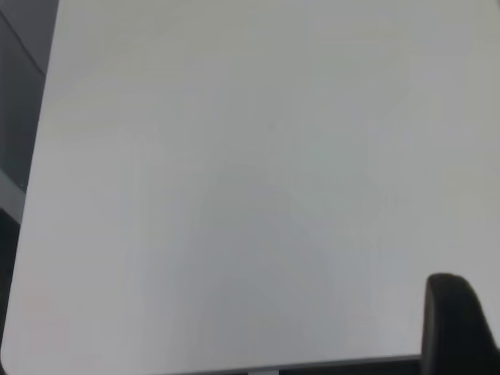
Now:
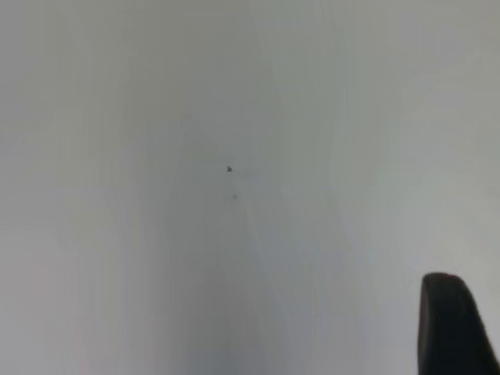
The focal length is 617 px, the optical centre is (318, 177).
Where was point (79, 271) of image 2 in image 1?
[137, 162]
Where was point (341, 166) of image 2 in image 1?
[360, 108]
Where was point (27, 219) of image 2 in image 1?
[104, 122]
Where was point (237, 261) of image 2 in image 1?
[267, 167]
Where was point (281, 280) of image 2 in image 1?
[300, 184]
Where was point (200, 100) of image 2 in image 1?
[255, 55]
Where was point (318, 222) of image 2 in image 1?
[337, 145]
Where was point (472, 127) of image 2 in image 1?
[468, 90]
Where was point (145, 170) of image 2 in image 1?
[204, 97]
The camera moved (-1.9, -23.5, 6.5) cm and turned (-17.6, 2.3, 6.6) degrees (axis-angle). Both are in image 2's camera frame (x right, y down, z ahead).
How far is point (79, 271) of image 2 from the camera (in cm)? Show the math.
Same point in image 1: (137, 162)
Lens distortion: small
With the camera's turn undone = (137, 162) rotated by (17.6, -2.3, -6.6) degrees = (87, -12)
Parallax in y = -12 - 271 = -283 px
Pixels from centre = -12 - 177 = -189 px
Depth = (focal length * move down - pixels from centre * move ahead) / parallax = (617 * (-23.5) - (-189) * 6.5) / (-283) = (-14499.5 - (-1228.5)) / (-283) = -13271 / (-283) = 46.9 cm
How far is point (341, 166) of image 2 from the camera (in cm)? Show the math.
Same point in image 1: (360, 108)
Lens distortion: small
With the camera's turn undone = (360, 108) rotated by (17.6, -2.3, -6.6) degrees = (317, -100)
Parallax in y = -100 - 166 = -266 px
Pixels from centre = -100 - 177 = -277 px
Depth = (focal length * move down - pixels from centre * move ahead) / parallax = (617 * (-23.5) - (-277) * 6.5) / (-266) = (-14499.5 - (-1800.5)) / (-266) = -12699 / (-266) = 47.7 cm
